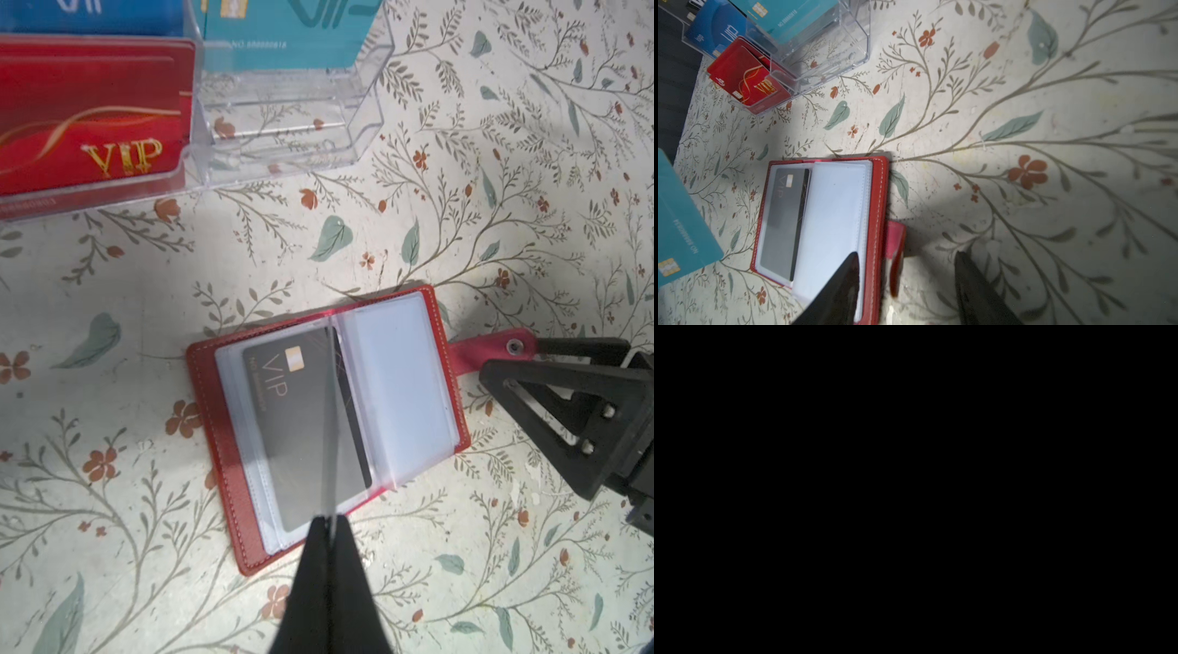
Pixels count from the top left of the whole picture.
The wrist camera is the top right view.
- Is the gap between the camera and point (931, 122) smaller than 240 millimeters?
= Yes
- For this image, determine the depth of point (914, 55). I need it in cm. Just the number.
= 13.4
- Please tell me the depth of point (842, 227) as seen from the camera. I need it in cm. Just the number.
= 12.8
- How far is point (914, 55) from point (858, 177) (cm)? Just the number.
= 9.3
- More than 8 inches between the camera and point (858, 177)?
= No
